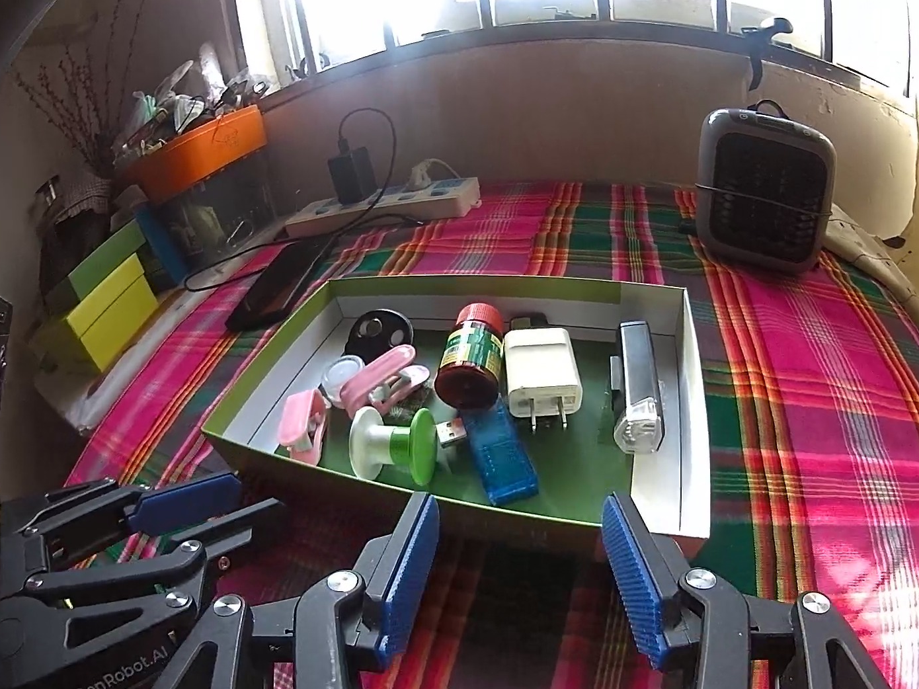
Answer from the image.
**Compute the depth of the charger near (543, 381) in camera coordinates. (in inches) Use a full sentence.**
The distance from the camera to the charger near (543, 381) is 7.0 inches.

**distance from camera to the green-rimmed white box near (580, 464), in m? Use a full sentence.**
From the lens, the green-rimmed white box near (580, 464) is about 0.181 metres away.

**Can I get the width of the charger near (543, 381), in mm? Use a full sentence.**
From the image, the width of the charger near (543, 381) is estimated at 32 millimetres.

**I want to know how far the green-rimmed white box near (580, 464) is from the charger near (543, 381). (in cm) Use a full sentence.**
The straight-line distance between the green-rimmed white box near (580, 464) and the charger near (543, 381) is 4.1 centimetres.

